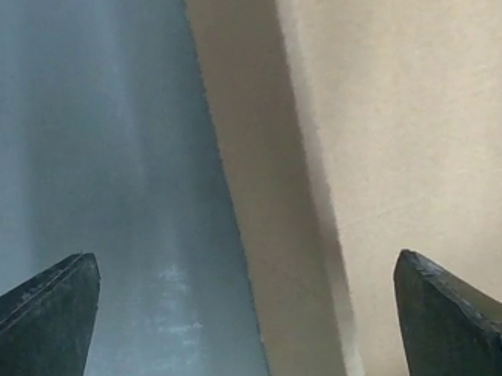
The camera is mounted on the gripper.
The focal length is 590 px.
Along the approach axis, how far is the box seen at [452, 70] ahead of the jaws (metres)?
0.102 metres
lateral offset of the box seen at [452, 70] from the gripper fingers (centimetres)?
8.0 centimetres right
